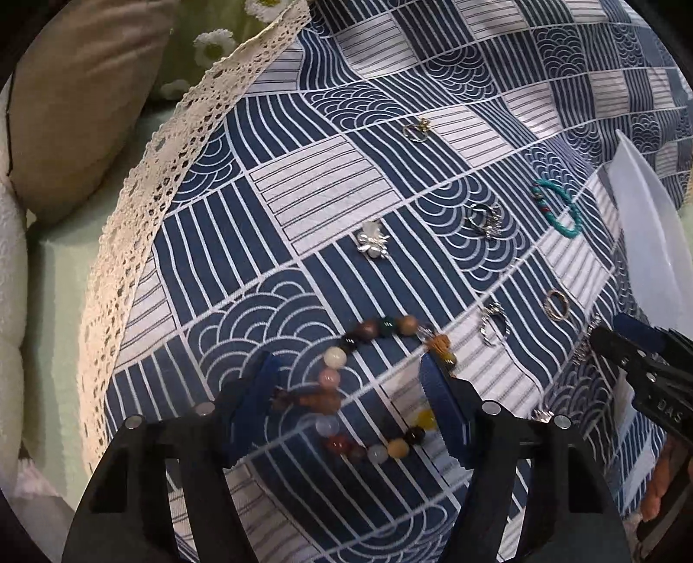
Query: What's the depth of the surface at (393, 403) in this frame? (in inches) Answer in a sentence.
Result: The surface at (393, 403) lies at roughly 4.6 in from the camera.
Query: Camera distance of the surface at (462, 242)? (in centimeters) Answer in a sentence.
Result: Measured from the camera, the surface at (462, 242) is 15.0 cm away.
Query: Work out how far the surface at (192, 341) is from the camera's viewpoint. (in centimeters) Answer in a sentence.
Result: From the lens, the surface at (192, 341) is about 11.9 cm away.
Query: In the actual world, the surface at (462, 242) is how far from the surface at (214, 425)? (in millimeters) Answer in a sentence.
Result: Measured in 3D, the distance from the surface at (462, 242) to the surface at (214, 425) is 155 mm.
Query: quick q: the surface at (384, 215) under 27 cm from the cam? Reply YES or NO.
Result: YES
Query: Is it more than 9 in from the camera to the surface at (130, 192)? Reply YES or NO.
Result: NO
